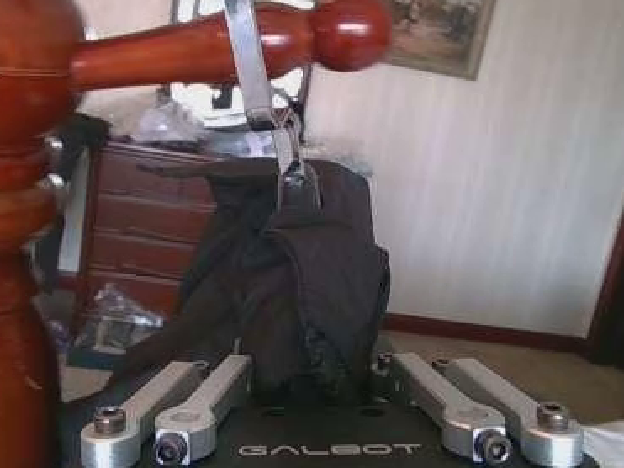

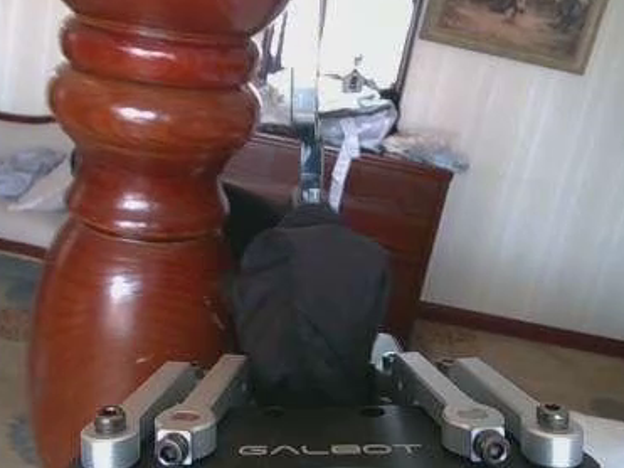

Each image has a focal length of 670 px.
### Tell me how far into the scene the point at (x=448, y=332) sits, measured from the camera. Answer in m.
3.53

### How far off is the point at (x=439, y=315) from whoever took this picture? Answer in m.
3.61

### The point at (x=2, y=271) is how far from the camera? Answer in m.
3.00

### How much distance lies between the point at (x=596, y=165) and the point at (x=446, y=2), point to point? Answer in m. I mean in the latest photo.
1.12

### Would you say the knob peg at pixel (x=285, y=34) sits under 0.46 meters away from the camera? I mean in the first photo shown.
yes

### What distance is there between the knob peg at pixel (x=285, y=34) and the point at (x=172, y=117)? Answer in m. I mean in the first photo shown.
2.74

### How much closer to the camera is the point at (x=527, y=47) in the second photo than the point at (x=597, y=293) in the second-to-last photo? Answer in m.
0.60

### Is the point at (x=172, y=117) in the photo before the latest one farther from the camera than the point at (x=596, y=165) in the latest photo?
no

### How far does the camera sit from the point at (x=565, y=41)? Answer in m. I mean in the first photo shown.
3.42

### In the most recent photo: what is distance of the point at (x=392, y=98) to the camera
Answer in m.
3.25

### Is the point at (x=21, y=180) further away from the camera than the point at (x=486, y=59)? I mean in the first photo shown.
no

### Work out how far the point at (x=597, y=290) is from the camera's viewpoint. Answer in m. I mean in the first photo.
3.82

